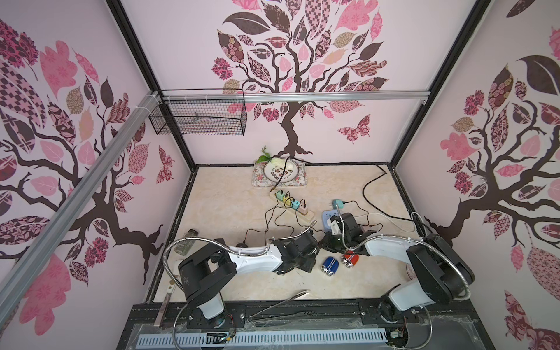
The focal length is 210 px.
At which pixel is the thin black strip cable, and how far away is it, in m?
(290, 158), 1.233 m
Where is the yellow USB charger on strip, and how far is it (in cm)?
(287, 202), 99.2 cm
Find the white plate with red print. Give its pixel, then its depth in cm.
(273, 172), 118.2 cm
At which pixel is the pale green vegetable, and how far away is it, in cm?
(276, 161), 118.7 cm
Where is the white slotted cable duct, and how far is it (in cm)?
(215, 339), 73.6 cm
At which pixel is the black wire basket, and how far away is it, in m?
(197, 111), 0.955 m
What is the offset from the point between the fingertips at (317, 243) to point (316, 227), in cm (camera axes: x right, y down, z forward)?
0.4, -5.8, 7.0
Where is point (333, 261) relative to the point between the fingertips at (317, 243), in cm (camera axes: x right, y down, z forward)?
5.4, 5.4, -6.7
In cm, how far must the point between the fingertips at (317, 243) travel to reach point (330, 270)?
12.3
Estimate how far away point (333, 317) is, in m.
0.755
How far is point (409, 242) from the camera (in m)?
0.524
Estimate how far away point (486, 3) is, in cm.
69.1
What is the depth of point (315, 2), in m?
0.708
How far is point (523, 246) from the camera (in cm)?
60.5
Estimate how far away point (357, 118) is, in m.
1.069
